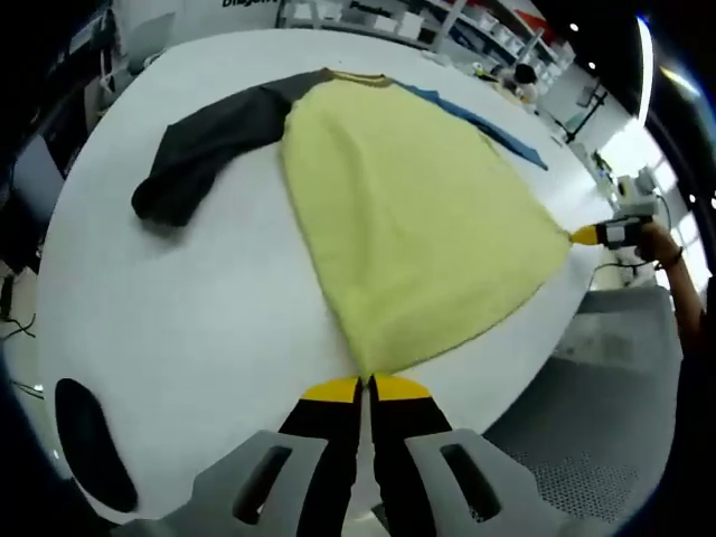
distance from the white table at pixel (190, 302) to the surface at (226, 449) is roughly 3.5 inches
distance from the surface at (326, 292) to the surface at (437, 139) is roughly 10.1 inches
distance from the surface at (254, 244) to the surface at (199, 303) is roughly 2.1 inches
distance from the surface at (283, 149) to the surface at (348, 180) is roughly 2.6 inches
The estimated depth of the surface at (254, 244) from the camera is 5.7 inches.
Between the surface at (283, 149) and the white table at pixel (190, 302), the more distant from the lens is the surface at (283, 149).
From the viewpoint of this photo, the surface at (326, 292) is 5.7 inches away.
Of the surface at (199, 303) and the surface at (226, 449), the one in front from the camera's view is the surface at (226, 449).
